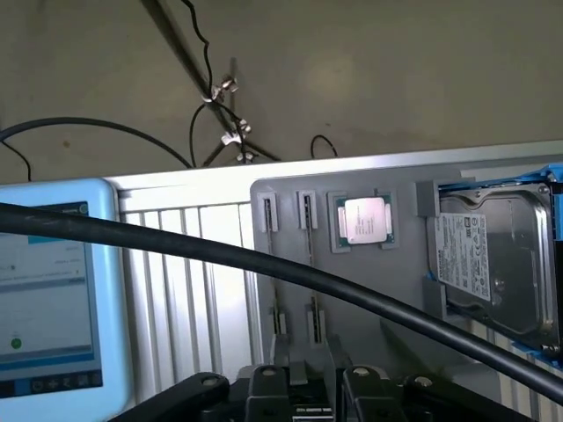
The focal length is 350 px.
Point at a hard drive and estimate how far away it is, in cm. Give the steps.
Location: (497, 257)
Opposite edges: (497, 331), (498, 187)
Size in the image = √((498 - 497)² + (331 - 187)²) = 144 px
True size ≈ 10.0 cm
Depth = focal length · true size / size in the image = 350 · 10.0 / 144 = 24.3 cm
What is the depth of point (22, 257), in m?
0.307
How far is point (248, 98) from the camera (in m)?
1.208
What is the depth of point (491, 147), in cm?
34.6
